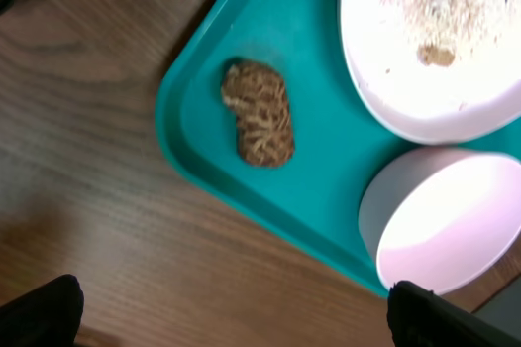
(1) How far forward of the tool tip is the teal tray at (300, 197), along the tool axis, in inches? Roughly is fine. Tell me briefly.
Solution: Around 6 in to go.
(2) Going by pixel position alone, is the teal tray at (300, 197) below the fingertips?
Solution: No.
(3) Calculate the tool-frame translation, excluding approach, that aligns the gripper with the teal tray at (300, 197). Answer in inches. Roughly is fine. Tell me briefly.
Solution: It's 2 in right and 2 in down.
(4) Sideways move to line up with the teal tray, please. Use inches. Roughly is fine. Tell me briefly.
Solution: My estimate is 2 in right.
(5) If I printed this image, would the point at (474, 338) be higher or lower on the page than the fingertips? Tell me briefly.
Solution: The point at (474, 338) is lower in the image.
